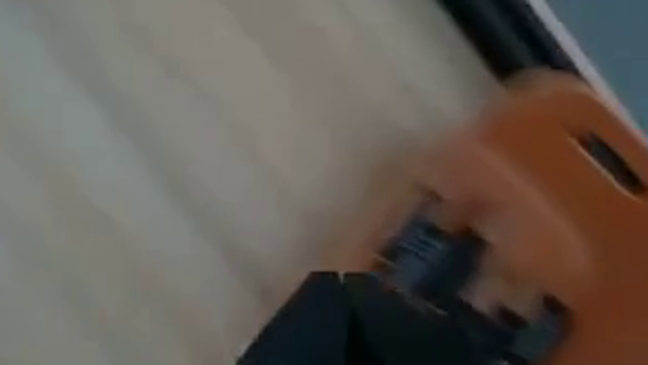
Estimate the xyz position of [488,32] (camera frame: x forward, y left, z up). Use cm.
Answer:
(29.2, -6.4, 5.9)

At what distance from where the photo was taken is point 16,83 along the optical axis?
0.241 m

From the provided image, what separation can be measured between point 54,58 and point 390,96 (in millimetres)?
127

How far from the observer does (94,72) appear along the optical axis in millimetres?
250

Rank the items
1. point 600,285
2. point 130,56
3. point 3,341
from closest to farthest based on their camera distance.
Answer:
1. point 3,341
2. point 130,56
3. point 600,285

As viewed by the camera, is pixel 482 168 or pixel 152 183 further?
pixel 482 168

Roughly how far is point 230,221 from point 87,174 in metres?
0.053

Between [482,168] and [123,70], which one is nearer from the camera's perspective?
[123,70]

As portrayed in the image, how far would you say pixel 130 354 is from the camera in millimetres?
248

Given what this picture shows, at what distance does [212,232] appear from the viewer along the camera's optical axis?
0.260 m

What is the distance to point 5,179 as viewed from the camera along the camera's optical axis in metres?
0.238

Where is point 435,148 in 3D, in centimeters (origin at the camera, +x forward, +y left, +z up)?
(29.2, -4.3, 1.4)

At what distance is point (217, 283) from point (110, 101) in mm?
75

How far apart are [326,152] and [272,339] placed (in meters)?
0.198

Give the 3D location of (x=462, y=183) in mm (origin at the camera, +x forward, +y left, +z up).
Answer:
(285, -52, 0)

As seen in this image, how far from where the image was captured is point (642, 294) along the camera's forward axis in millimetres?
266

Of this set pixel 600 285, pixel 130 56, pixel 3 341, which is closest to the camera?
pixel 3 341

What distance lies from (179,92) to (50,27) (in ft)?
0.165

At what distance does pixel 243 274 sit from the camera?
0.263 meters

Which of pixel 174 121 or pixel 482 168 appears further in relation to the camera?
pixel 482 168

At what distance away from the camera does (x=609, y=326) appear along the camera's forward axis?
0.880 ft

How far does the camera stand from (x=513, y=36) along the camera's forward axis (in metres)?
0.291

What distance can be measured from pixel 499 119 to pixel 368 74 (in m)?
0.054
